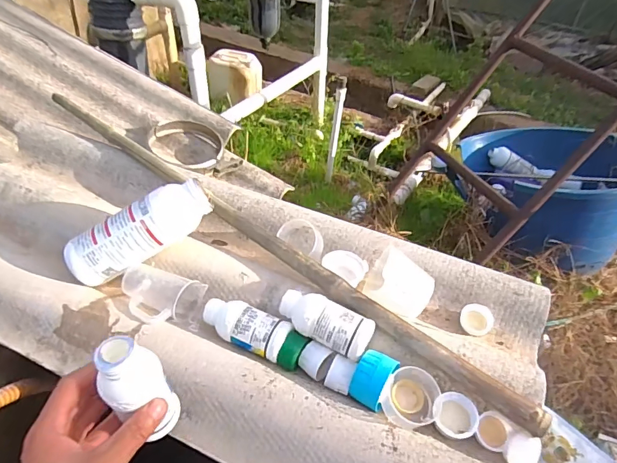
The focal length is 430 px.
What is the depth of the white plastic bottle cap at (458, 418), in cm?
44.9
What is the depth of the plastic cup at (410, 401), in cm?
44.8
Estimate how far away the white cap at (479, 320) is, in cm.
54.3
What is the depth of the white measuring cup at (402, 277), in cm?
55.2
